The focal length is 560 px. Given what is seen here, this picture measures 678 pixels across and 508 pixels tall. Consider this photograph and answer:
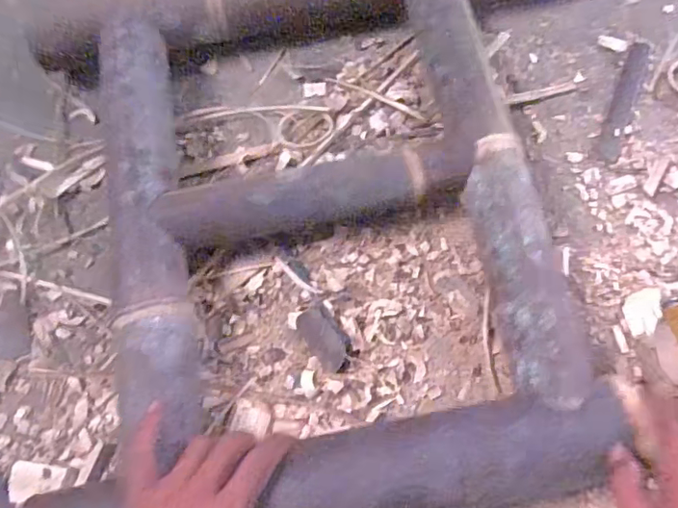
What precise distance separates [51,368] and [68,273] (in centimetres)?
9.4

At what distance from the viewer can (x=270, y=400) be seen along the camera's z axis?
0.52 metres

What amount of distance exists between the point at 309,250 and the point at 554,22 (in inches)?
15.79

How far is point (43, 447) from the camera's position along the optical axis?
522 millimetres

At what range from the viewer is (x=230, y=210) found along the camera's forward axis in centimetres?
54.4

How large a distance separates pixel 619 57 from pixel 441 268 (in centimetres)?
33.1

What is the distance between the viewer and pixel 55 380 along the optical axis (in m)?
0.54

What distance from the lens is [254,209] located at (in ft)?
1.82

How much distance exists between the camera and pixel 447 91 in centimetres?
54.8

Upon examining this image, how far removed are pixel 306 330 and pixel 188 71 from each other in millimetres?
334

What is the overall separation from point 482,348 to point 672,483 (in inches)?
7.74

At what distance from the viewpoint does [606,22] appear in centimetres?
64.4

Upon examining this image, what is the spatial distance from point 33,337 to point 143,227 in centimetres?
16.7

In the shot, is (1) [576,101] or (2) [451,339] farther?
(1) [576,101]

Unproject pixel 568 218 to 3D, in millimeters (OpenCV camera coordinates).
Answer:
(237, -36, 567)

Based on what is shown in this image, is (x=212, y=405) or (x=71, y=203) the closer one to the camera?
(x=212, y=405)

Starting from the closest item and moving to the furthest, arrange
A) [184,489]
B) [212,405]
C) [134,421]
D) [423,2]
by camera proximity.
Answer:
[184,489], [134,421], [212,405], [423,2]

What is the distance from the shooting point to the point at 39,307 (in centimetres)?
56.2

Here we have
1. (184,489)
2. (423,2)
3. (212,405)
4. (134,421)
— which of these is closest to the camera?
(184,489)

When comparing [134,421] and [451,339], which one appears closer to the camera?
[134,421]

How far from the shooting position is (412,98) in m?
0.62

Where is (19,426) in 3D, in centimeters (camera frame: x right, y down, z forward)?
(-29.0, 15.7, 53.1)

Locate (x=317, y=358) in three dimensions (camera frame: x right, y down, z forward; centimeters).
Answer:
(-2.0, 9.8, 53.3)
